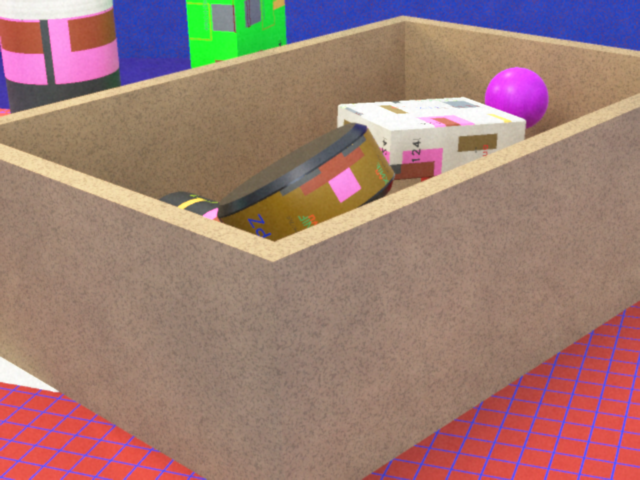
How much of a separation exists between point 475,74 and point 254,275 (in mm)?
405

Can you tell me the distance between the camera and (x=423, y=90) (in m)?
0.824

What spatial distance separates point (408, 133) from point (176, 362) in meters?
0.188

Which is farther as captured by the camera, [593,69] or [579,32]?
[579,32]

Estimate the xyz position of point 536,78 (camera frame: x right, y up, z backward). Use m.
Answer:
(0.135, 0.101, -0.699)

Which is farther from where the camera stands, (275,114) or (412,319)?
(275,114)

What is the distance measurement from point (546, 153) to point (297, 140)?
0.864 ft

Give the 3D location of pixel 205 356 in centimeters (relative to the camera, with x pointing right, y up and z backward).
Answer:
(-4.8, -4.9, -46.8)

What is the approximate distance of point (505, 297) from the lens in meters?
0.542

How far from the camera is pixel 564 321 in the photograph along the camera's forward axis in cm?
59.0

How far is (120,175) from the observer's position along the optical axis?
0.665 metres

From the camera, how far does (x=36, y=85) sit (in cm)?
72.7

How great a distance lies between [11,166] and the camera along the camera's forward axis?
21.15 inches

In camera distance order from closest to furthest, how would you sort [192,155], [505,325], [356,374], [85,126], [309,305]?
1. [309,305]
2. [356,374]
3. [505,325]
4. [85,126]
5. [192,155]

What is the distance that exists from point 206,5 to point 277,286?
0.404m

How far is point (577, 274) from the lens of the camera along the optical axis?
1.928 ft

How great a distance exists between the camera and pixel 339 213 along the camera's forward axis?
506 millimetres
